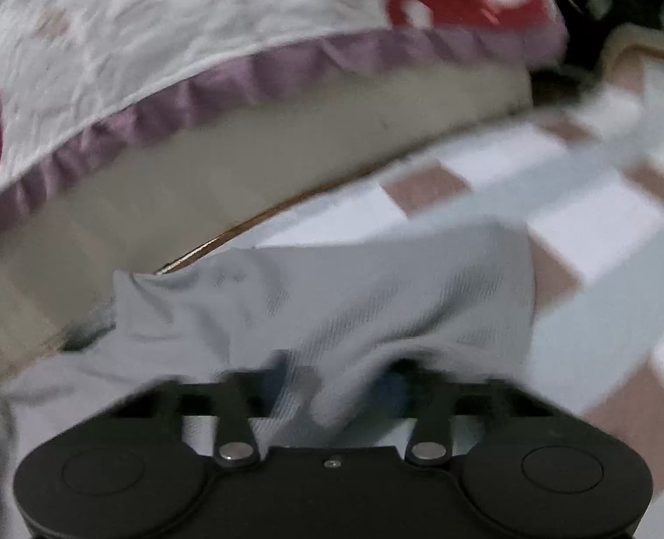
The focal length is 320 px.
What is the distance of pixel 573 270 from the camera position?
6.68 inches

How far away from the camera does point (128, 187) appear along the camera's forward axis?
29.4cm

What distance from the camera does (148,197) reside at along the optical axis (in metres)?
0.309

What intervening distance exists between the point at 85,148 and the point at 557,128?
0.520m

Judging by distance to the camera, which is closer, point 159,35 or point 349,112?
point 159,35

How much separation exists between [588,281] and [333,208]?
23.5cm

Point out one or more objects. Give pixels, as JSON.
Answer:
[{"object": "fabric ridge", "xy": [333, 373]}]

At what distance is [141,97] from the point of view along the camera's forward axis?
237 millimetres

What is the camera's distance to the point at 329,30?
236 millimetres

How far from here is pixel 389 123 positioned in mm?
330

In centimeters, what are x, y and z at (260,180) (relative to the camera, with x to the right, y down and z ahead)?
(-7.7, -9.7, 33.6)

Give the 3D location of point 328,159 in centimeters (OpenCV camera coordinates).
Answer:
(-0.4, -12.1, 34.1)

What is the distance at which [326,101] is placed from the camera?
11.76 inches

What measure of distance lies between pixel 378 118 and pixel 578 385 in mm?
310

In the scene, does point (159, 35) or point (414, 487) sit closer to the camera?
point (414, 487)

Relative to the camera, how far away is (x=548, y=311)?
160 millimetres

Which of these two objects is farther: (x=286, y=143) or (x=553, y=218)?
(x=286, y=143)

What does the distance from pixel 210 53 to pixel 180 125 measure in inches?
3.06
